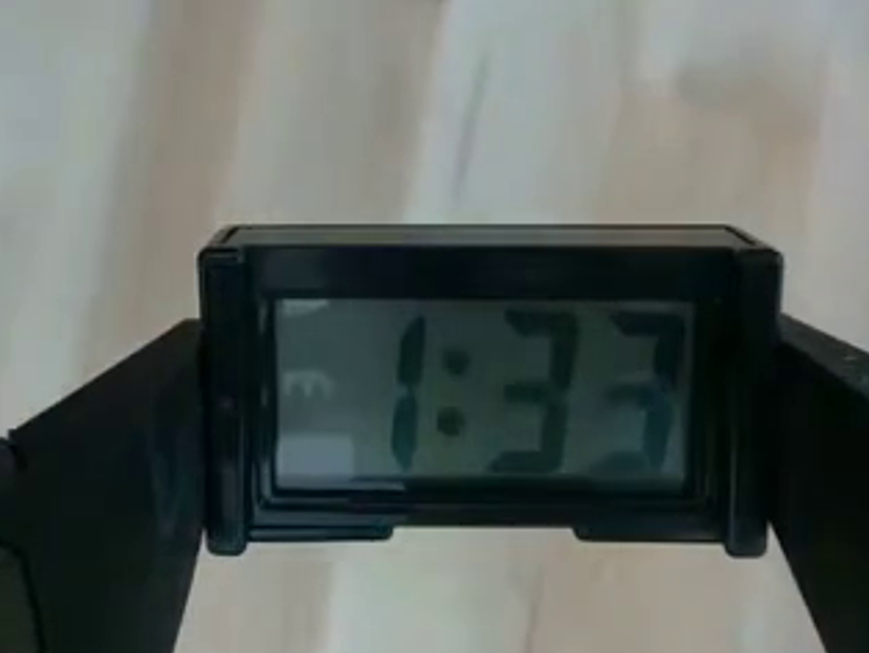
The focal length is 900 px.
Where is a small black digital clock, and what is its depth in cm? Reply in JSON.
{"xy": [482, 388], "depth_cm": 9.4}
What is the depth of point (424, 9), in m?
0.216
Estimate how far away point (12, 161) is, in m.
0.223
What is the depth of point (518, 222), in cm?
20.9
